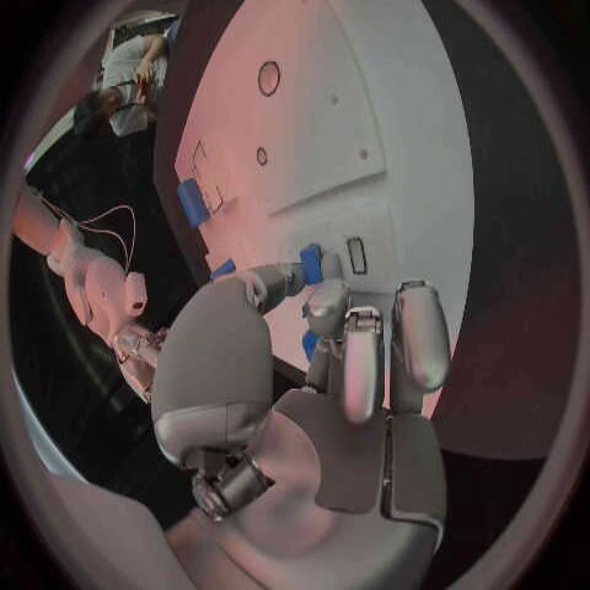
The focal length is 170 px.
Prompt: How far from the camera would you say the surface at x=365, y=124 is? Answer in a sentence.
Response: By my estimate, the surface at x=365, y=124 is 7.1 cm from the camera.

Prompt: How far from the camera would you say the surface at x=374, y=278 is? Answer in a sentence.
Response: By my estimate, the surface at x=374, y=278 is 11.6 cm from the camera.

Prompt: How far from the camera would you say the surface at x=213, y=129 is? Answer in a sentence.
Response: By my estimate, the surface at x=213, y=129 is 13.6 cm from the camera.

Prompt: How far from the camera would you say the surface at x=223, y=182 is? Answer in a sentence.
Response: By my estimate, the surface at x=223, y=182 is 15.6 cm from the camera.

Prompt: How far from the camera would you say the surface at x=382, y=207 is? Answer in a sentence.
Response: By my estimate, the surface at x=382, y=207 is 9.2 cm from the camera.

